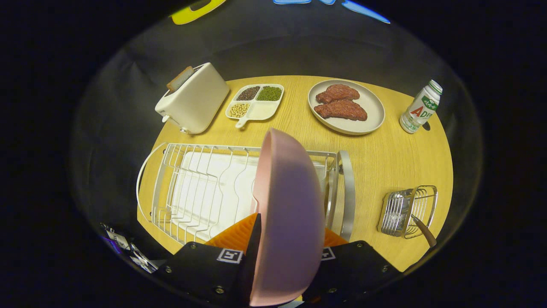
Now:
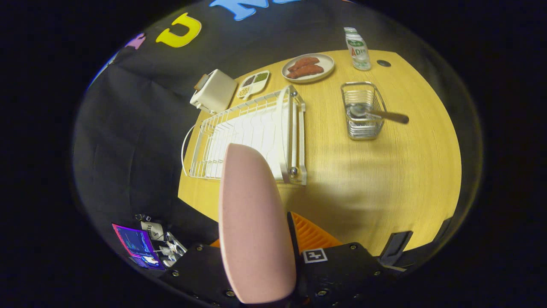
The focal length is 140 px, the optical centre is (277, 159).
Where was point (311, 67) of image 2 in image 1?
[351, 106]
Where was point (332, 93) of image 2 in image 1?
[374, 161]
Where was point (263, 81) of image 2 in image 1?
[273, 103]
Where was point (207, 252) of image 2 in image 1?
on the gripper
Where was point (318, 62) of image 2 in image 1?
[358, 99]
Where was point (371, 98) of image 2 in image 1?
[421, 197]
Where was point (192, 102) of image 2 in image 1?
[158, 109]
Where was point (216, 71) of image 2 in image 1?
[207, 65]
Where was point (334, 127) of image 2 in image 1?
[367, 217]
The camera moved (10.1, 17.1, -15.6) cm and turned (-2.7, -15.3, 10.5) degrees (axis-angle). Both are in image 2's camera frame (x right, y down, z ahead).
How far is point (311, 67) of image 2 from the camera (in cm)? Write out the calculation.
Same point in image 1: (351, 106)
Lens distortion: too large to triangulate
Depth ≈ 37.8 cm
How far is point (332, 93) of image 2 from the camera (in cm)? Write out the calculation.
Same point in image 1: (374, 161)
Lens distortion: too large to triangulate
Depth ≈ 33.9 cm
